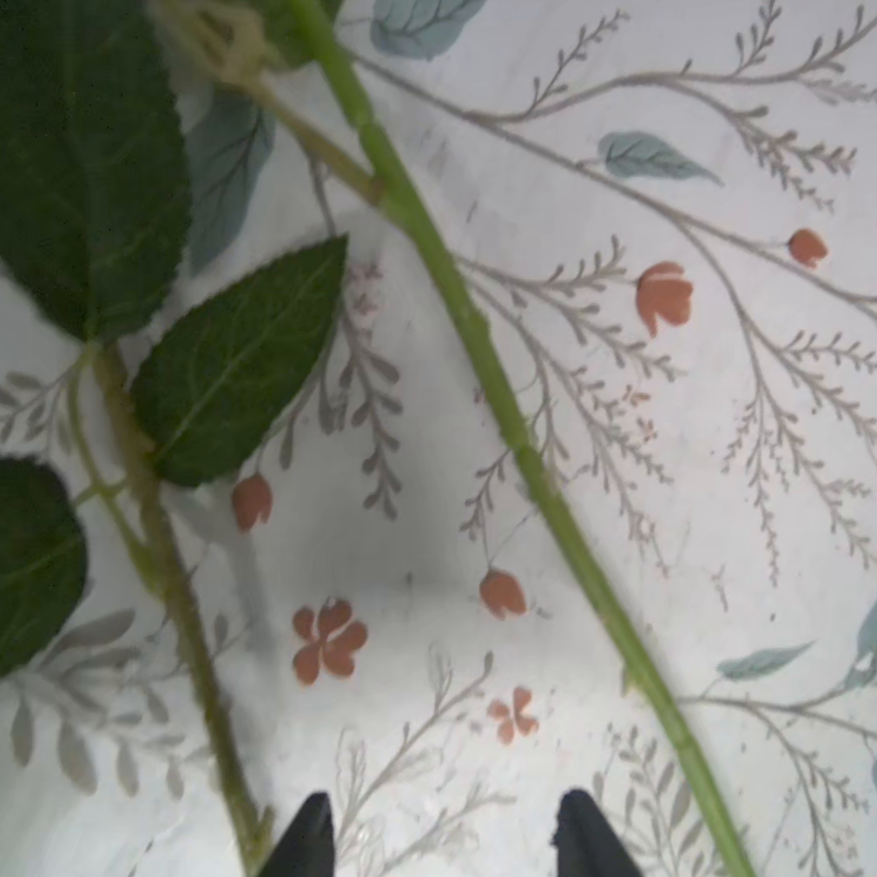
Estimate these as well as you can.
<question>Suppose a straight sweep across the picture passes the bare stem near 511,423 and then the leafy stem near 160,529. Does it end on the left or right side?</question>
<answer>left</answer>
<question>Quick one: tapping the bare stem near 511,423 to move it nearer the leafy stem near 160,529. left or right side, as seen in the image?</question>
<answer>right</answer>
